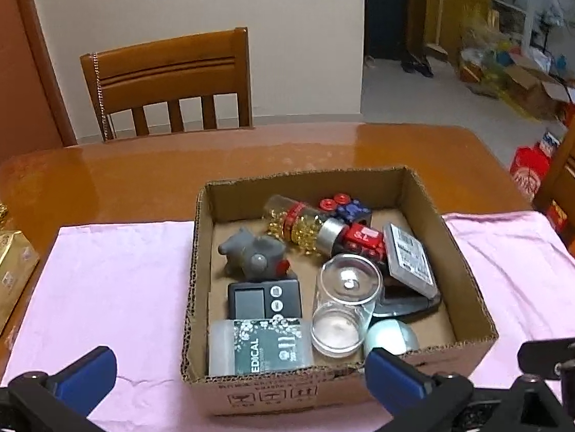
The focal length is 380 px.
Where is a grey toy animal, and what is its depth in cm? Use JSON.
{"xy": [255, 256], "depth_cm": 35.4}
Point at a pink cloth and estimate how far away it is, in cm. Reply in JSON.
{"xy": [112, 286], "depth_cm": 42.2}
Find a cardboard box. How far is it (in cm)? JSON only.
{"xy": [457, 318], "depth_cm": 31.6}
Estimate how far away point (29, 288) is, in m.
0.43
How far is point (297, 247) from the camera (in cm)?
42.4
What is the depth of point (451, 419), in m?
0.07
